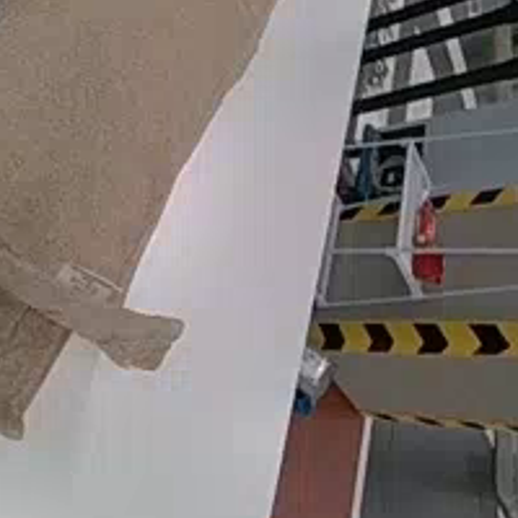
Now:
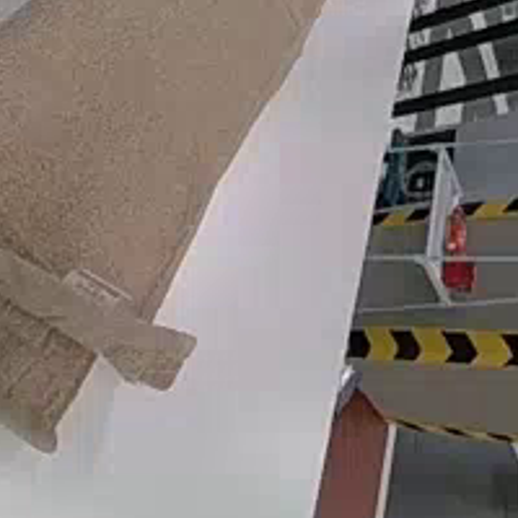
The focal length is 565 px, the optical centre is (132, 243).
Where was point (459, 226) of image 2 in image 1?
[429, 219]
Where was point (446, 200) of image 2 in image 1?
[416, 194]
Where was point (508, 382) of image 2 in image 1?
[478, 370]
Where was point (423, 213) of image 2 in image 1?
[394, 207]
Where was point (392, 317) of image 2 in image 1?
[365, 310]
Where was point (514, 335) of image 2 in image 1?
[481, 324]
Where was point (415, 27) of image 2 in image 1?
[383, 23]
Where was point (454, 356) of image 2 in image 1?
[425, 346]
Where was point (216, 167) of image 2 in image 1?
[166, 155]
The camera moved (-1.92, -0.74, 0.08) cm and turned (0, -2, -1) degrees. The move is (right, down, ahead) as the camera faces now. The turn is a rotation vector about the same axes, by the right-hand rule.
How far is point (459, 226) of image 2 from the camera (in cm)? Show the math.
Match in image 1: (429, 219)
Lens distortion: small
Without the rotation = (429, 219) rotated by (0, 2, 1) degrees = (455, 224)
Parallax in x = 455 - 459 = -4 px, too small to triangulate
Depth by eye ≈ 209.9 cm
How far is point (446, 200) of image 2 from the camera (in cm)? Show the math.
Match in image 1: (416, 194)
Lens distortion: small
Without the rotation = (416, 194) rotated by (0, 2, 1) degrees = (442, 198)
Parallax in x = 442 - 446 = -4 px, too small to triangulate
Depth by eye ≈ 210.5 cm
